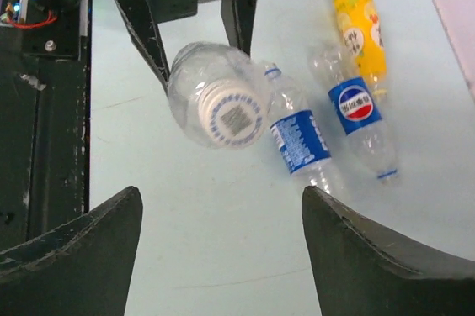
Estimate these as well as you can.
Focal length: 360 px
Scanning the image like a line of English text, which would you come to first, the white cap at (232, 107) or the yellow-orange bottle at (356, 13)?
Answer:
The white cap
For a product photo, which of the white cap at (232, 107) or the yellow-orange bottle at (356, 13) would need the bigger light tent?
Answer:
The yellow-orange bottle
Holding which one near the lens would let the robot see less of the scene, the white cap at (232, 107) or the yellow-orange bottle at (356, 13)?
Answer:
The yellow-orange bottle
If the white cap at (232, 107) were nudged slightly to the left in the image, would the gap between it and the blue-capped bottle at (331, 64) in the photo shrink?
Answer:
No
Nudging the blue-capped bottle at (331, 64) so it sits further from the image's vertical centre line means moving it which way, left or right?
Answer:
Right
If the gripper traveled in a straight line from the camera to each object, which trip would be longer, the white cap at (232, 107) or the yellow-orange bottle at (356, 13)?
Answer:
The yellow-orange bottle
